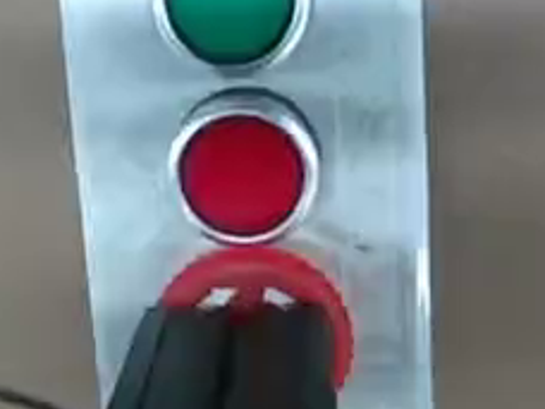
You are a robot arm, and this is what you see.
The breadth of the red button located at <242, 171> is about 2.4 cm.
